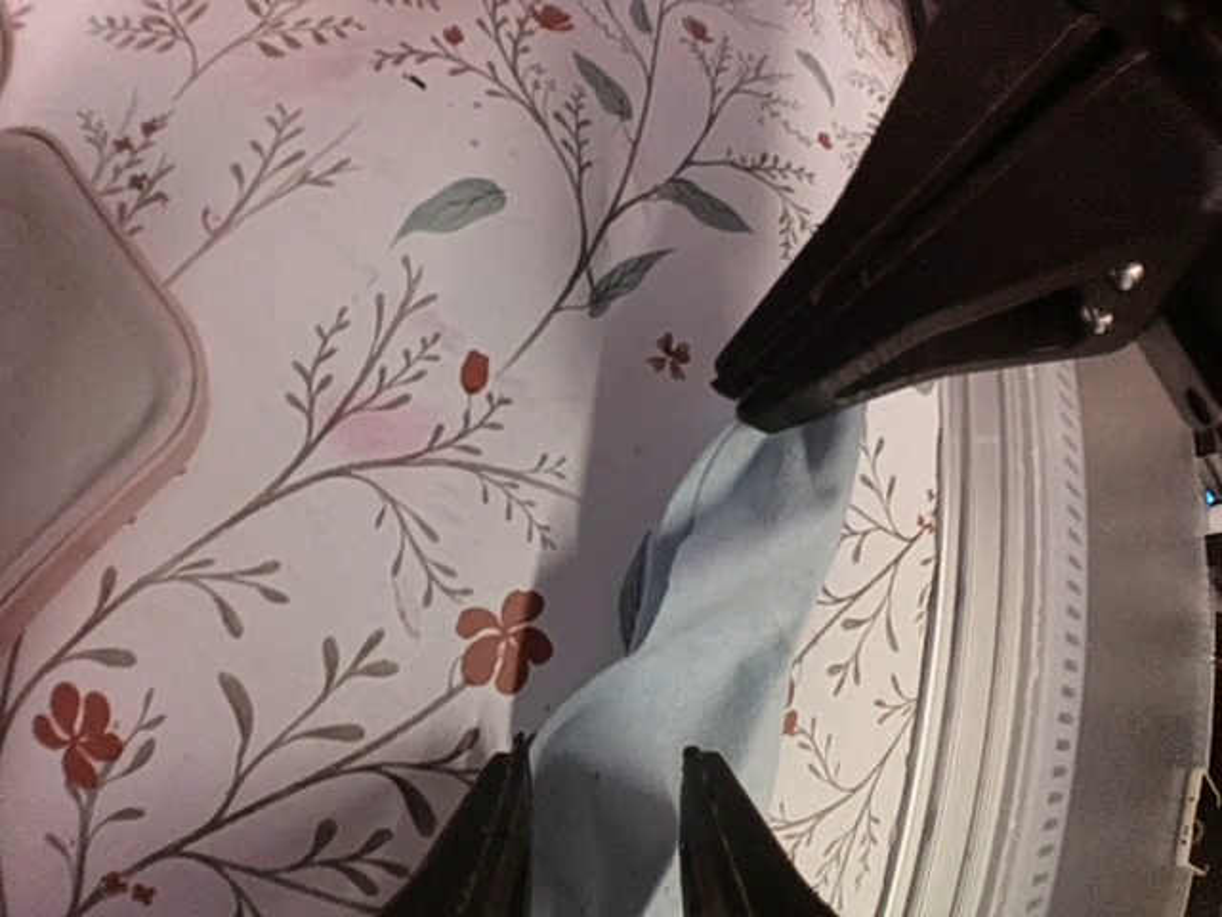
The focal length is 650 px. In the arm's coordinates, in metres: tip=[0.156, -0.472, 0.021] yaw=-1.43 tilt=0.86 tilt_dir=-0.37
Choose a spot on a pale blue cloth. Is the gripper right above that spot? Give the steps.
Pale blue cloth: at (736, 562)
Spot straight below the gripper: (569, 763)
Offset right in the picture ≈ 0.032 m
Offset up in the picture ≈ 0.037 m
Picture right, in the arm's axes = (cos(yaw), sin(yaw)) = (cos(-1.43), sin(-1.43)) = (0.140, -0.990)
Picture up, in the arm's axes = (-sin(yaw), cos(yaw)) = (0.990, 0.140)
Move = offset right * picture right + offset up * picture up = 0.032 * (0.140, -0.990) + 0.037 * (0.990, 0.140) = (0.041, -0.026) m
Goal = tip + move = (0.156, -0.472) + (0.041, -0.026) = (0.197, -0.498) m
Distance to move = sqrt(0.041^2 + (-0.026)^2) = 0.049 m
Lined up (within 0.02 m)? 0.049 >= 0.02, so no
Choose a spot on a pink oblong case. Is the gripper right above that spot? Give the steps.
Pink oblong case: at (100, 352)
Spot straight below the gripper: (569, 763)
Offset right in the picture ≈ -0.084 m
Offset up in the picture ≈ 0.060 m
Picture right, in the arm's axes = (cos(yaw), sin(yaw)) = (cos(-1.43), sin(-1.43)) = (0.140, -0.990)
Picture up, in the arm's axes = (-sin(yaw), cos(yaw)) = (0.990, 0.140)
Move = offset right * picture right + offset up * picture up = -0.084 * (0.140, -0.990) + 0.060 * (0.990, 0.140) = (0.048, 0.092) m
Goal = tip + move = (0.156, -0.472) + (0.048, 0.092) = (0.204, -0.380) m
Distance to move = sqrt(0.048^2 + 0.092^2) = 0.104 m
Lined up (within 0.02 m)? 0.104 >= 0.02, so no
